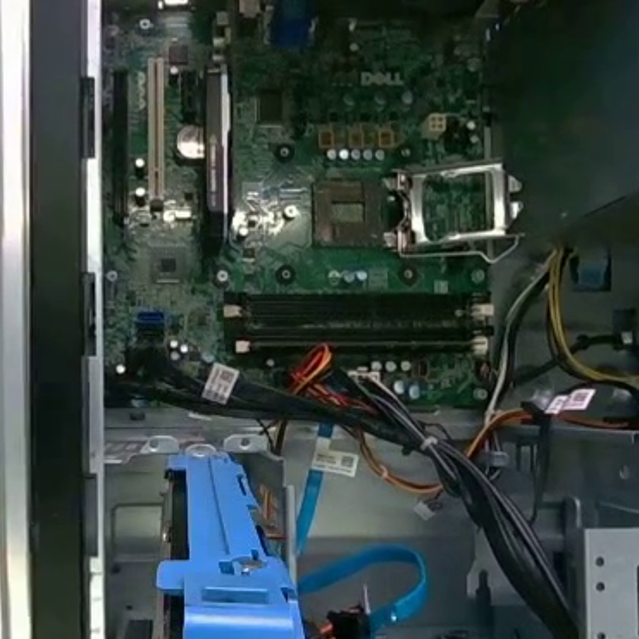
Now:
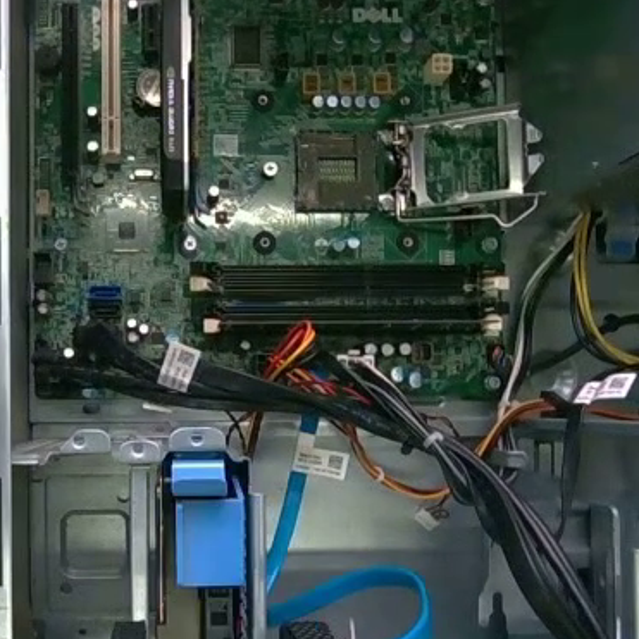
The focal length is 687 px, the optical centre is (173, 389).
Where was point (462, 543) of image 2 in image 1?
[453, 529]
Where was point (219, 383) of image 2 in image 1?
[253, 396]
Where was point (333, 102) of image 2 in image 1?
[344, 154]
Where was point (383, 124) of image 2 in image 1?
[387, 173]
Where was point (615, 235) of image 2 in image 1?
[586, 267]
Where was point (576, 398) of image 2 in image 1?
[547, 409]
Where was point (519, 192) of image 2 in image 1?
[502, 233]
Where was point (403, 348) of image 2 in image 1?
[404, 365]
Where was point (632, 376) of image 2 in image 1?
[592, 391]
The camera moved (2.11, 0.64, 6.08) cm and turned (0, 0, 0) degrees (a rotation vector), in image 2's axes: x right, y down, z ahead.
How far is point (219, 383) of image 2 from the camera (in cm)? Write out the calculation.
Same point in image 1: (253, 396)
Lens distortion: small
With the camera's turn undone = (253, 396) rotated by (0, 0, 0) degrees = (253, 396)
Disparity in x = 253 - 219 = 34 px
Pixels from centre = 253 - 173 = 80 px
Depth = (focal length * move right - pixels from centre * move ahead) / disparity = (687 * 2.11 - 80 * 6.08) / 34 = (1449.57 - 486.4) / 34 = 963.17 / 34 = 28.3 cm
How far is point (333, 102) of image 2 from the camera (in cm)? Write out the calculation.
Same point in image 1: (344, 154)
Lens distortion: small
With the camera's turn undone = (344, 154) rotated by (0, 0, 0) degrees = (344, 154)
Disparity in y = 154 - 102 = 52 px
Pixels from centre = 154 - 389 = -235 px
Depth = (focal length * move down - pixels from centre * move ahead) / disparity = (687 * 0.64 - (-235) * 6.08) / 52 = (439.68 - (-1428.8)) / 52 = 1868.48 / 52 = 35.9 cm
